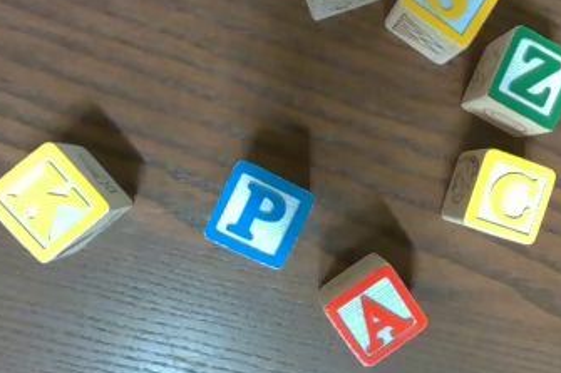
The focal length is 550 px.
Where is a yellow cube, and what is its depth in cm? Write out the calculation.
Position in the image: (498, 194)
Edge pixels: (453, 178), (545, 209)
Size in pixels = √((545 − 453)² + (209 − 178)²) = 97 px
Real size ≈ 3.7 cm
Depth = focal length × real size ÷ size in pixels = 550 × 3.7 ÷ 97 = 21.0 cm
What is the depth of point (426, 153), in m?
0.229
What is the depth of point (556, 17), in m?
0.232
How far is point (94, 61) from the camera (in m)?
0.207
